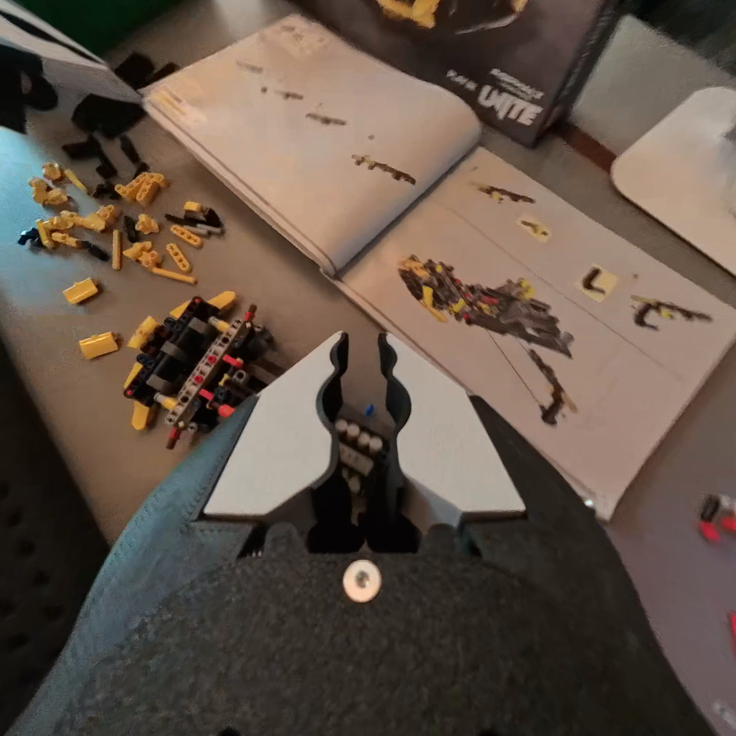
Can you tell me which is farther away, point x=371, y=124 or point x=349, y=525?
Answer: Point x=371, y=124 is deeper.
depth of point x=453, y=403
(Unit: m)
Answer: It's about 0.092 m away.
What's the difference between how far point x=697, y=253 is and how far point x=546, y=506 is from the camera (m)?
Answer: That's about 0.189 m.
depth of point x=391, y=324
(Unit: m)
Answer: About 0.244 m from the camera.
